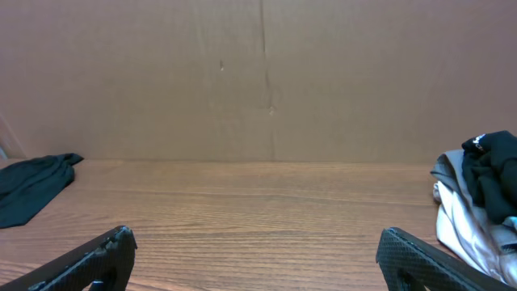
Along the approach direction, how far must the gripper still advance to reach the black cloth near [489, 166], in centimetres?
around 21.5 cm
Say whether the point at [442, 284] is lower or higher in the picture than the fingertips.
lower
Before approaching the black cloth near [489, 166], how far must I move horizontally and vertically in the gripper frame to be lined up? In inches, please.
right by 11.4 in, then down by 3.5 in
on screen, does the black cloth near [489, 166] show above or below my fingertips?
above
